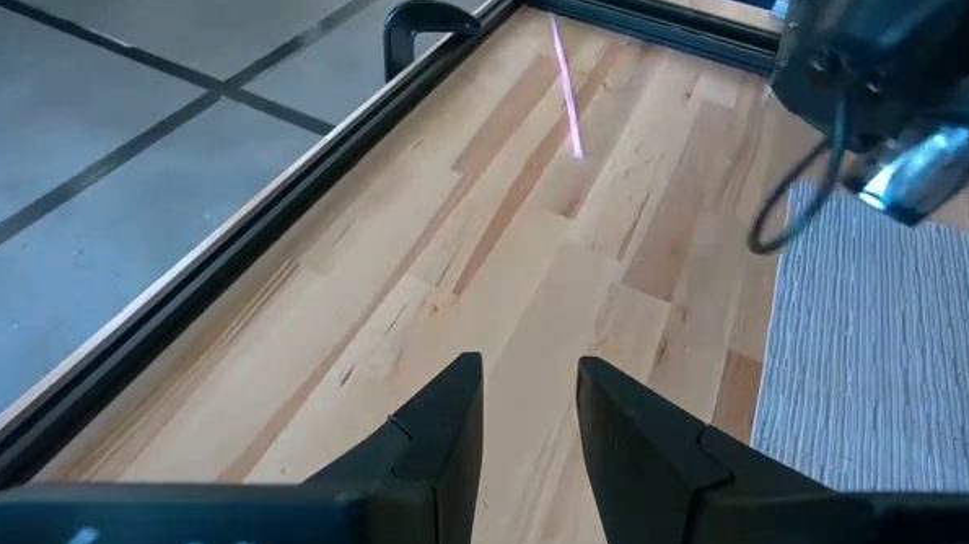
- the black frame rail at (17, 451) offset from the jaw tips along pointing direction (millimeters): 118
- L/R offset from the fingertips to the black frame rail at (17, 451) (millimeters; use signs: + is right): -246
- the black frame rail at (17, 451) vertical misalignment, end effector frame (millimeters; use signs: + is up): -108
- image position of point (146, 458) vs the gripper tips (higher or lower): lower
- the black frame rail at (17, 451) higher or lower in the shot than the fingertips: lower
